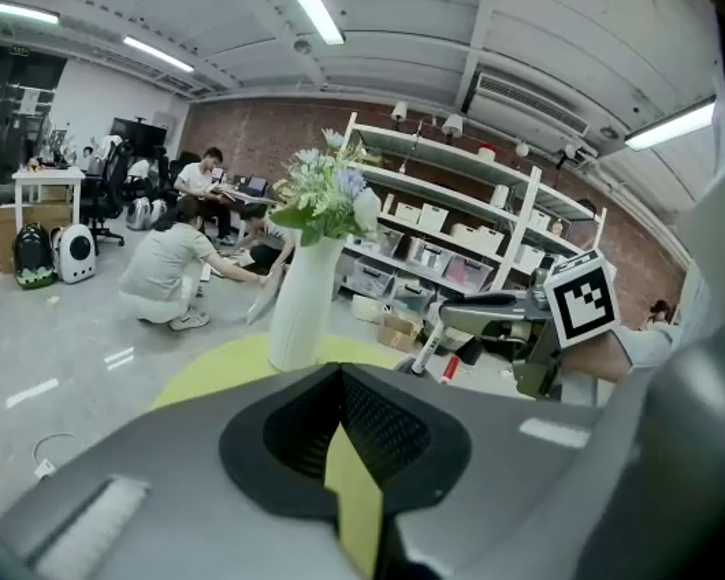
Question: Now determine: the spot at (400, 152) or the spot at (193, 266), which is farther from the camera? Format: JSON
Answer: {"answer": "spot at (400, 152)"}

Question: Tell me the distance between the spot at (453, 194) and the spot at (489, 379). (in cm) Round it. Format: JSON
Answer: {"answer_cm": 171}

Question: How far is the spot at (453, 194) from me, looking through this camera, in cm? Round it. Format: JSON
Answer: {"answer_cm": 175}

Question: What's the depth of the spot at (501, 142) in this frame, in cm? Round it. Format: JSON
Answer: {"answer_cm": 196}

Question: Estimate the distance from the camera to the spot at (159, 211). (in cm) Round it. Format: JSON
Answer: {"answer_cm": 192}

